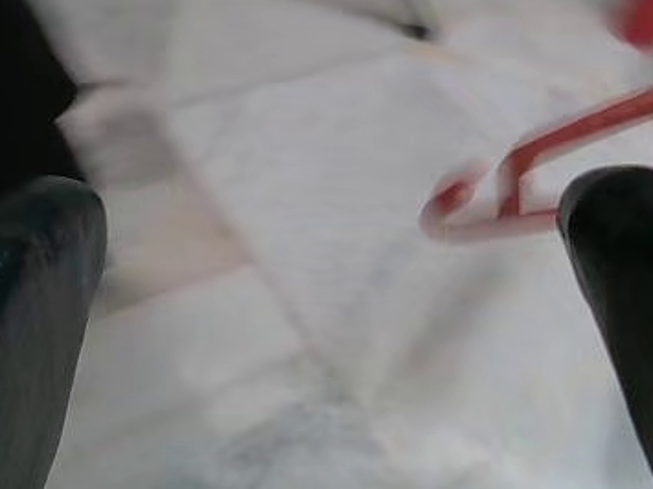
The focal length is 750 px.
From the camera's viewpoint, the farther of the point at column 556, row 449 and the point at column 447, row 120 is the point at column 447, row 120.
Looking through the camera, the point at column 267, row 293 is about 80.4 cm away.
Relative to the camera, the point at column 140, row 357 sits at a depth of 77.4 cm.
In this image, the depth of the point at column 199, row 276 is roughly 81.0 cm.
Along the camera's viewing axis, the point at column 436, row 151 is 87.4 cm out.
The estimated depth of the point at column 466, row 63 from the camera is 92.1 cm.
